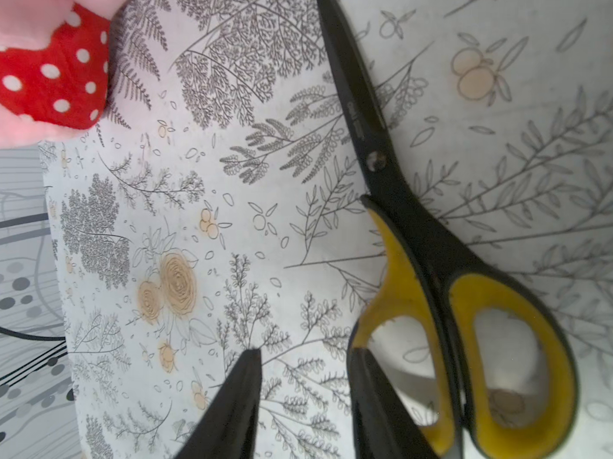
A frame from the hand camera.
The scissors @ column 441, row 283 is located 5.1 cm from the end effector's fingertips.
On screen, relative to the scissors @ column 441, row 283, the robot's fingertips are lower.
